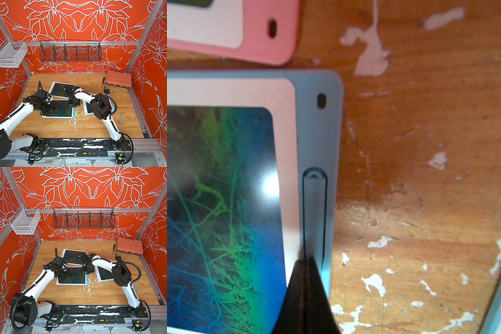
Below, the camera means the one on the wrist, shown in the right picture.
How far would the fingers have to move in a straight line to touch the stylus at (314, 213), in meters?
0.033
